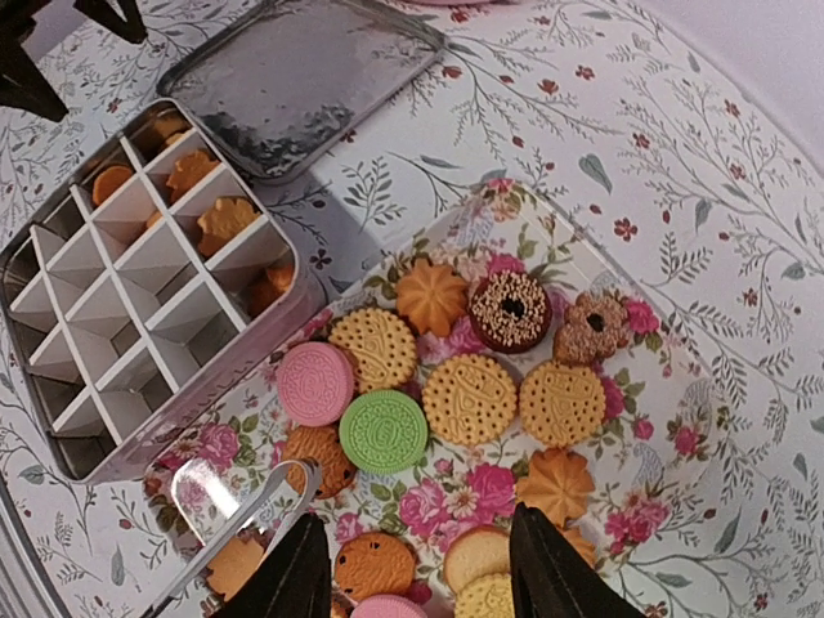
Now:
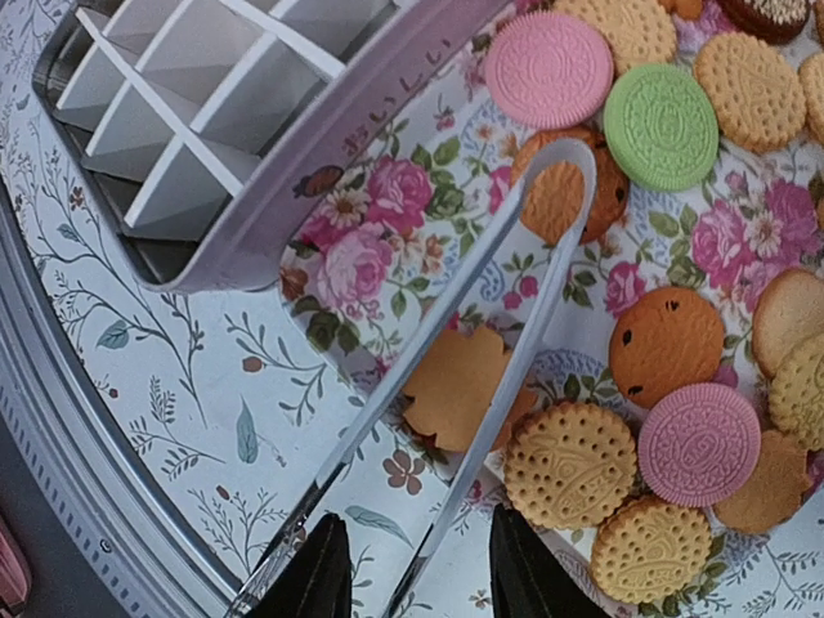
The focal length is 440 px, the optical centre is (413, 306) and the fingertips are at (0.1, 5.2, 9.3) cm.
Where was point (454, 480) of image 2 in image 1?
out of view
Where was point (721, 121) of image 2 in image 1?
[432, 428]
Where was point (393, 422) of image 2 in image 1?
[202, 581]
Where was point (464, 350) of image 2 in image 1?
[242, 550]
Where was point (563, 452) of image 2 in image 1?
out of view
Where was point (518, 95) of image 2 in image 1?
[292, 400]
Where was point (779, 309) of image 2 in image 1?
[461, 555]
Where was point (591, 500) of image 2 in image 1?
out of view
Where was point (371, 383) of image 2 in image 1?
[190, 556]
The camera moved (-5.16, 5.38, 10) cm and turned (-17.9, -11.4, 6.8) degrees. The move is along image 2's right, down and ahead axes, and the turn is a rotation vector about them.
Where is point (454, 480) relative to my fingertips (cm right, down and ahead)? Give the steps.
In image 1: out of view, so can't triangulate
Estimated depth ≈ 13.8 cm
Right of the camera ≈ 1.4 cm
Down from the camera ≈ 5.8 cm
From the fingertips = (right, down, depth) - fingertips = (1.4, 5.8, 13.8) - (0.1, 5.2, 9.3) = (1.3, 0.6, 4.5) cm
Between the fingers? no
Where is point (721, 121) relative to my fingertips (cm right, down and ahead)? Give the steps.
In image 1: (432, 428)
Lens distortion: too large to triangulate
Estimated depth ≈ 11.9 cm
Right of the camera ≈ 10.9 cm
Down from the camera ≈ -6.5 cm
From the fingertips = (right, down, depth) - fingertips = (10.9, -6.5, 11.9) - (0.1, 5.2, 9.3) = (10.8, -11.7, 2.6) cm
Between the fingers? no
